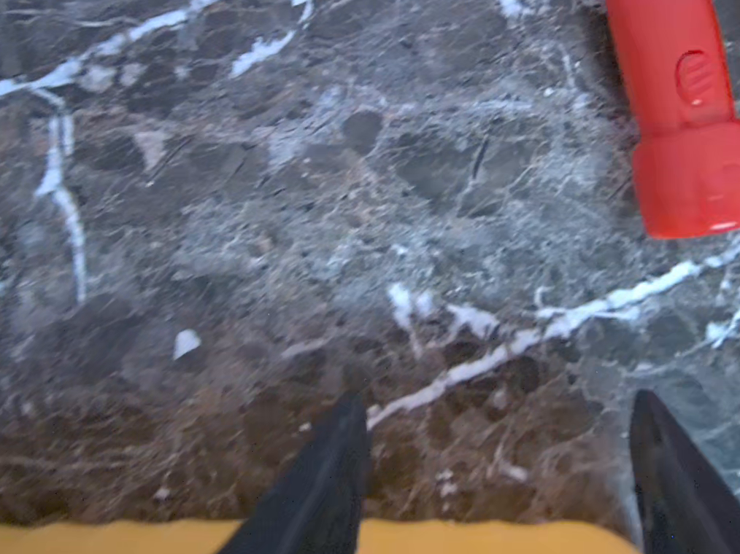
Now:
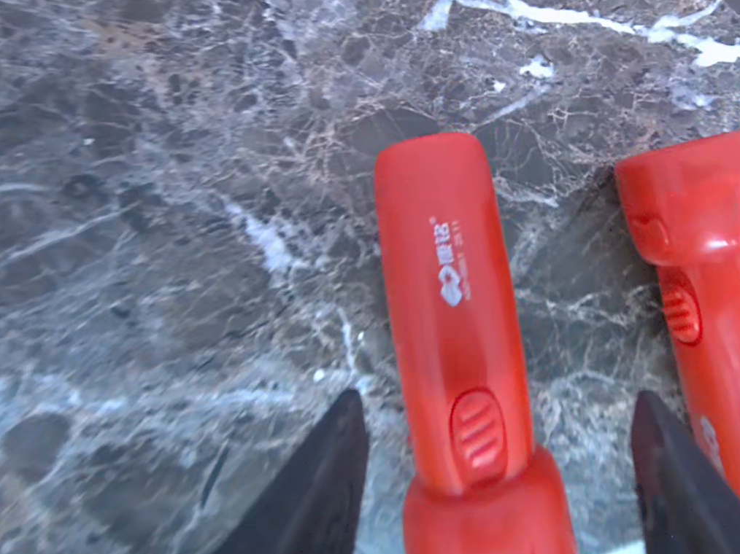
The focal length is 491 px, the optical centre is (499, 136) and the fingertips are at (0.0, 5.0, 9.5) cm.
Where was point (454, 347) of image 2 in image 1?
[676, 22]
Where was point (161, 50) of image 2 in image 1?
out of view
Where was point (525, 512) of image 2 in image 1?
[735, 137]
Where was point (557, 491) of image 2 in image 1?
out of view
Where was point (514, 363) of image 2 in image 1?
[717, 46]
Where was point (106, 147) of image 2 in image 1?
out of view
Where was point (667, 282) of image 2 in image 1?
out of view
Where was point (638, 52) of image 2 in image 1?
out of view
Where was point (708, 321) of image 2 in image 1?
out of view
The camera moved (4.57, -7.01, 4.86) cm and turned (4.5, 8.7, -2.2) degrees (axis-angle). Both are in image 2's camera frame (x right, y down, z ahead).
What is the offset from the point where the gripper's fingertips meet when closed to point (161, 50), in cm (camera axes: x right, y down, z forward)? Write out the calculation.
Same point in image 1: out of view, so can't triangulate
Depth by eye ≈ 15.9 cm
Right of the camera ≈ -10.9 cm
Down from the camera ≈ -2.6 cm
From the fingertips = (right, down, depth) - fingertips = (-10.9, -2.6, 15.9) - (0.0, 5.0, 9.5) = (-10.9, -7.6, 6.4) cm
Between the fingers? no
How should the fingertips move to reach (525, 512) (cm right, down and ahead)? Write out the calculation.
Same point in image 1: (735, 137)
Lens distortion: small
Corrected for the turn = (735, 137) rotated by (-4.5, -8.7, 2.2) degrees = (649, 182)
Parallax in y = 182 - 512 = -330 px
Pixels from centre = 182 - 136 = 46 px
Depth = (focal length · move down - pixels from centre · move ahead) / parallax = (491 · (-7.01) - 46 · 4.86) / (-330) = (-3441.91 - 223.56) / (-330) = -3665.47 / (-330) = 11.1 cm
Right of the camera ≈ 0.6 cm
Down from the camera ≈ 8.0 cm
From the fingertips = (right, down, depth) - fingertips = (0.6, 8.0, 11.1) - (0.0, 5.0, 9.5) = (0.6, 3.0, 1.6) cm
Between the fingers? no
